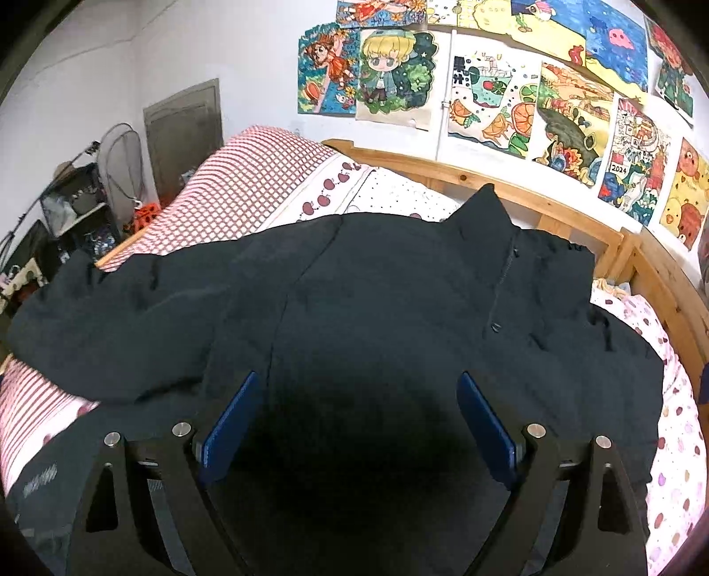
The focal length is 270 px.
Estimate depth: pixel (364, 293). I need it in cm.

Roughly 21 centimeters.

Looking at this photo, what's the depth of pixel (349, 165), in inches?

Roughly 15 inches from the viewpoint.

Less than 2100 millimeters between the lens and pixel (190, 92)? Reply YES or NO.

YES.

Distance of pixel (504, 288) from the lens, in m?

Maybe 0.24 meters.

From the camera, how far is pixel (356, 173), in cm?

Pixel (356, 173) sits about 37 centimeters away.

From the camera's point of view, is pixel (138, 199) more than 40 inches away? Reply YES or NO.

YES.

